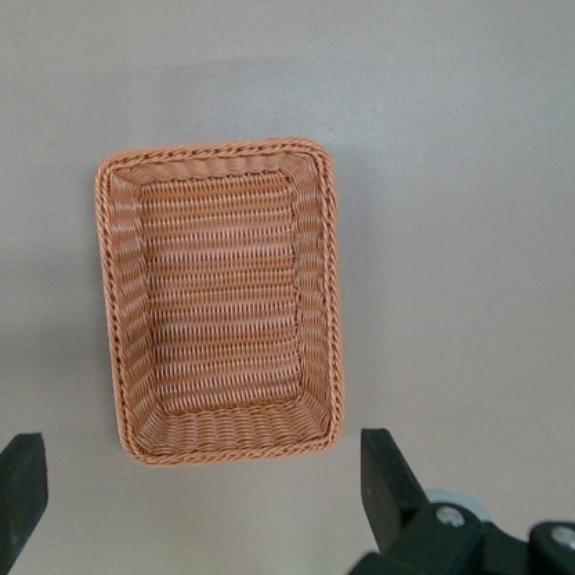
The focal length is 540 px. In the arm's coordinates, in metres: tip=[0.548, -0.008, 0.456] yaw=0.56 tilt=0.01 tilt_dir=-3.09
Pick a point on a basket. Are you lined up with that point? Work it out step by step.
Basket: pixel (216, 232)
Spot straight below the gripper: (229, 255)
Gap right in the picture ≈ -0.015 m
Gap up in the picture ≈ 0.025 m
Picture right, in the arm's axes = (cos(yaw), sin(yaw)) = (cos(0.56), sin(0.56)) = (0.847, 0.531)
Picture up, in the arm's axes = (-sin(yaw), cos(yaw)) = (-0.531, 0.847)
Move = gap right × picture right + gap up × picture up = -0.015 × (0.847, 0.531) + 0.025 × (-0.531, 0.847) = (-0.026, 0.013) m
Target = tip + move = (0.548, -0.008) + (-0.026, 0.013) = (0.522, 0.005) m
Distance to move = √((-0.026)² + 0.013²) = 0.029 m
Lined up (within 0.02 m)? 0.029 ≥ 0.02, so no
